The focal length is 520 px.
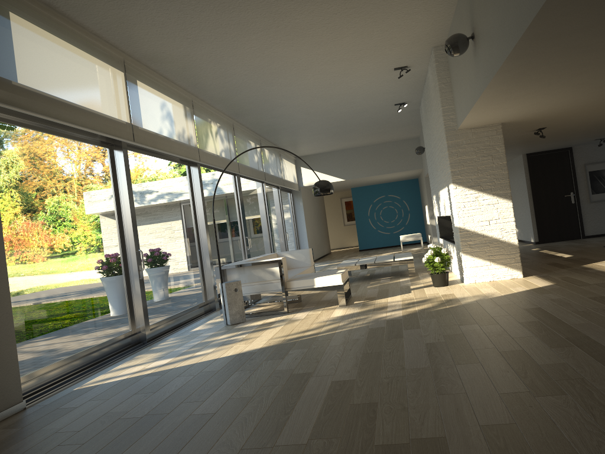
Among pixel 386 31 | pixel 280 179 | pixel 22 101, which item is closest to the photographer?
pixel 22 101

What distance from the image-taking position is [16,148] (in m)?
4.09

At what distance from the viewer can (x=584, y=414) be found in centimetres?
224

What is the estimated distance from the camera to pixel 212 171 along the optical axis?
8.04 metres

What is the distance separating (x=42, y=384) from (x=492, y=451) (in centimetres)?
335

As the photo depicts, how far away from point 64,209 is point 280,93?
417 centimetres

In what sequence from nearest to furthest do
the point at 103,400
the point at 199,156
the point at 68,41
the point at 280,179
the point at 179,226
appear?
the point at 103,400, the point at 68,41, the point at 179,226, the point at 199,156, the point at 280,179

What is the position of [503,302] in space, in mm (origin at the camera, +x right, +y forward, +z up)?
(1929, 5022, -792)

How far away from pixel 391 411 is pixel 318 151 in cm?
1211

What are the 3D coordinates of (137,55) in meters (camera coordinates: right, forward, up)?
(-1.78, 5.66, 1.78)

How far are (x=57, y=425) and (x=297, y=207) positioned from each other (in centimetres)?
1197

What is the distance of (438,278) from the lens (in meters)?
6.66

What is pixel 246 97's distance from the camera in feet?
25.9

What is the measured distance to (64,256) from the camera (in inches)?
177

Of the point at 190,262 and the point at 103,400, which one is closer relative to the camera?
the point at 103,400

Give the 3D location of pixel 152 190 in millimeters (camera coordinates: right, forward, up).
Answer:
(-1754, 6111, 345)

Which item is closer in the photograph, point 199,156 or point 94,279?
point 94,279

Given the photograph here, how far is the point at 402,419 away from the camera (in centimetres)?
245

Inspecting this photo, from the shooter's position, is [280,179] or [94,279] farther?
[280,179]

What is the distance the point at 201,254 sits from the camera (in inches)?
287

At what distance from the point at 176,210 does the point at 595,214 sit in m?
8.86

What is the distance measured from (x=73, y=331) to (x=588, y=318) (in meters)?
4.15

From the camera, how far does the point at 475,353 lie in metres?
3.40
